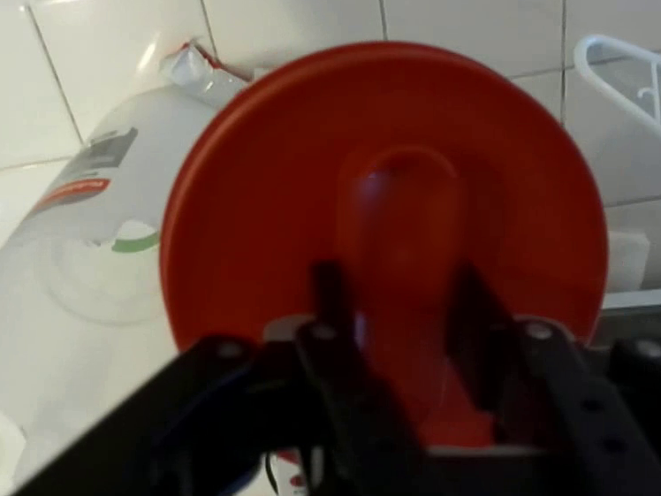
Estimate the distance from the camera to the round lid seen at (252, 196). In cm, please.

about 15.5cm

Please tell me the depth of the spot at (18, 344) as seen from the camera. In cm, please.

about 32.8cm

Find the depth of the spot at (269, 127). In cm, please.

about 15.0cm

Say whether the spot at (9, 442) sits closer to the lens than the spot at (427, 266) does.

no

